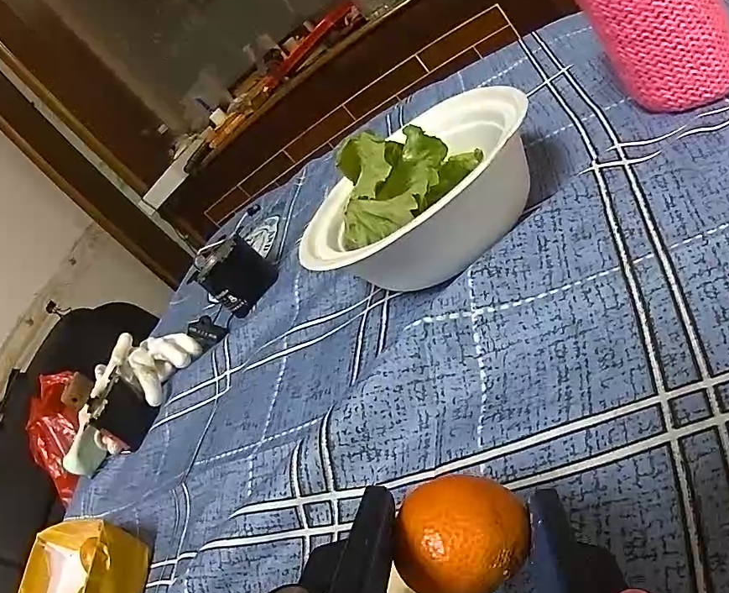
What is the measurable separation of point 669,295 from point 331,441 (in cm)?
15.2

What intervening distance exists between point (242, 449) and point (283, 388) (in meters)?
0.046

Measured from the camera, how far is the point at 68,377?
2.849 ft

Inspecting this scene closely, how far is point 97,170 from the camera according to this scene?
5.239 ft

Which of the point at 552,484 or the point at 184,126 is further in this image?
the point at 184,126

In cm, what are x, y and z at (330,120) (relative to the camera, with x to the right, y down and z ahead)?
(-9.0, -40.9, 115.2)

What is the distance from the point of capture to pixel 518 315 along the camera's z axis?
20.8 centimetres

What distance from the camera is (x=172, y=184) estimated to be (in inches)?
53.15

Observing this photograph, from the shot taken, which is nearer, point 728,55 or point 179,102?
point 728,55

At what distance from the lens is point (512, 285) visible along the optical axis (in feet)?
0.724

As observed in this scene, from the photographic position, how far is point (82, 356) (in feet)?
4.453

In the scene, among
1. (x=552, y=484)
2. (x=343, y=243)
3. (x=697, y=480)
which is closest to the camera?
(x=697, y=480)

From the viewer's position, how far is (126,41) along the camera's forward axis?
4.302 feet

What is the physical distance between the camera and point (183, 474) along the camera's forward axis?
336 mm

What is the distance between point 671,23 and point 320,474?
0.903 ft

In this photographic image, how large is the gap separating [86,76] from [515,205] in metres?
1.635

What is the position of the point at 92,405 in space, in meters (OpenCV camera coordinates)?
(-0.270, 0.094, 0.446)

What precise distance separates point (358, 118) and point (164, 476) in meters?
0.949

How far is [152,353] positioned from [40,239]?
1529 millimetres

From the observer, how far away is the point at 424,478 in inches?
7.49

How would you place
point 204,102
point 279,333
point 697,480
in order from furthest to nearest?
point 204,102
point 279,333
point 697,480

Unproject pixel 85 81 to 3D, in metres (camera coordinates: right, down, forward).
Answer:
(-0.906, -0.696, 1.364)

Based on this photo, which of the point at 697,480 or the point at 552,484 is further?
the point at 552,484
